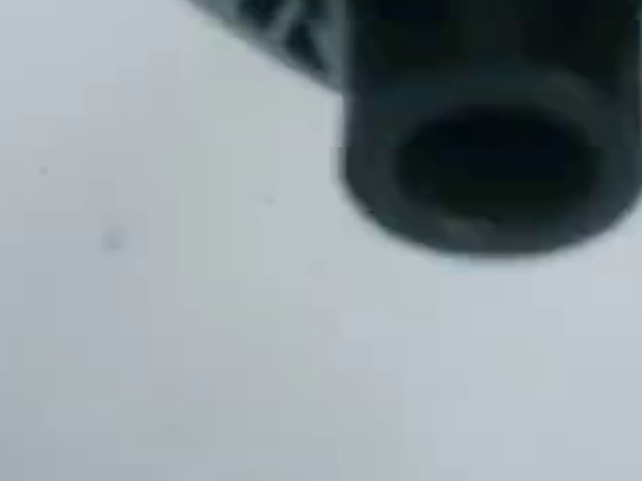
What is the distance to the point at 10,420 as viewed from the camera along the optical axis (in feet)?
0.842

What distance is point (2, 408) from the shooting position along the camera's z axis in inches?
10.08

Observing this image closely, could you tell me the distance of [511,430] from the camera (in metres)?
0.265

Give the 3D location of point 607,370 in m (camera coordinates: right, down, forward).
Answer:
(0.085, 0.039, 0.263)

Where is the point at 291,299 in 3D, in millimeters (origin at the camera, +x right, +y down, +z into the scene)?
(-8, 16, 253)

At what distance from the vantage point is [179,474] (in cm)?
26.2

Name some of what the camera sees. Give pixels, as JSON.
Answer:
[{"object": "black sleeve", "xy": [495, 114]}]

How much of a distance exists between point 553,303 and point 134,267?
0.386ft

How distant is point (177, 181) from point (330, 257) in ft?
0.150

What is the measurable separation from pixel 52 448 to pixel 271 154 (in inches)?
3.92

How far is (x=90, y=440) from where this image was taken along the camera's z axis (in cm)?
25.9

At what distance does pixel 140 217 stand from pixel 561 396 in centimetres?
13.1

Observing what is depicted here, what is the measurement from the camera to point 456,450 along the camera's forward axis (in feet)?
0.870

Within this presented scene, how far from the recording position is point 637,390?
0.265 meters

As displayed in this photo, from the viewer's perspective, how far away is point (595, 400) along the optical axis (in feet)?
0.868
